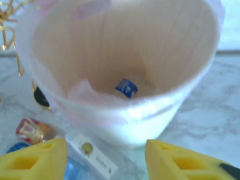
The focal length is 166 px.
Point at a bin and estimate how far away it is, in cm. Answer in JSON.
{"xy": [139, 115], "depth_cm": 16.7}
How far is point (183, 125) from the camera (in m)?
0.429
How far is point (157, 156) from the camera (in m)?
0.074
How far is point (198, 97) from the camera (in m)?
0.462
